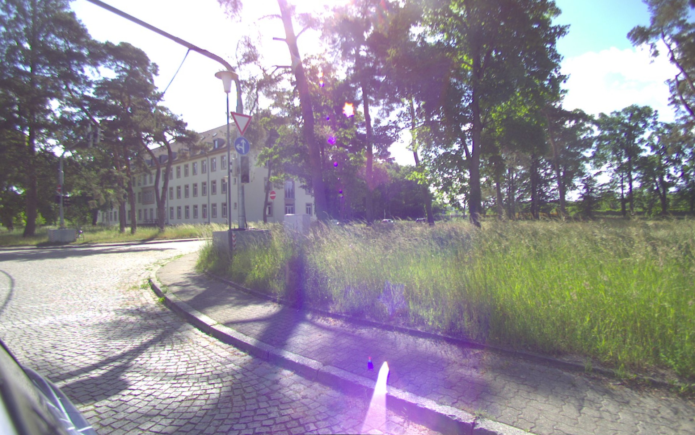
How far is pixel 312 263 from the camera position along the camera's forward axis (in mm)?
6586

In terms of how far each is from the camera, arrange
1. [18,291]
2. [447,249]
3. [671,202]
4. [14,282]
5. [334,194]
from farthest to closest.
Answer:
[671,202] > [334,194] > [14,282] > [18,291] > [447,249]

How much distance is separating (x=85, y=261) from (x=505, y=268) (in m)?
15.4

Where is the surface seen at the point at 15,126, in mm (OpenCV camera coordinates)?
(-24262, -6460, 26809)

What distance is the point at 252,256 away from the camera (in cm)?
862

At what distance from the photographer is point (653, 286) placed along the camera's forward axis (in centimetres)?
367

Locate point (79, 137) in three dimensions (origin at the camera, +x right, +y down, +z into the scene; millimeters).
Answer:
(-19595, -5666, 26942)

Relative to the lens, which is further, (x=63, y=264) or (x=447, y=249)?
(x=63, y=264)

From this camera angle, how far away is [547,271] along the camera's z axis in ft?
14.2

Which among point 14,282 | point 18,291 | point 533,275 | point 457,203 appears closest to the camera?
point 533,275

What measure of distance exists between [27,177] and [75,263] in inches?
965

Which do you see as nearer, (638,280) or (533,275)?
(638,280)

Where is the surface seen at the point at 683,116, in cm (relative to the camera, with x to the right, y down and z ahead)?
(3834, -1091, 4051)

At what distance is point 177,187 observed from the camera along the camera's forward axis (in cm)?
6417

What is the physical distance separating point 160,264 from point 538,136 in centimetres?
1783

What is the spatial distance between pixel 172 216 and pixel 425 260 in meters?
68.2

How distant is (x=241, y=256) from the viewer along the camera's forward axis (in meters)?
9.43

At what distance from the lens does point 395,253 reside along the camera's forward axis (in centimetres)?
614

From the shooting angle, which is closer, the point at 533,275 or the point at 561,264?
the point at 561,264

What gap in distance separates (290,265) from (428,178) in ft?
52.0

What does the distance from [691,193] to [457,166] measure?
87.3 m

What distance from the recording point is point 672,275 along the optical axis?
384 cm

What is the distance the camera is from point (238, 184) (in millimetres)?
51714
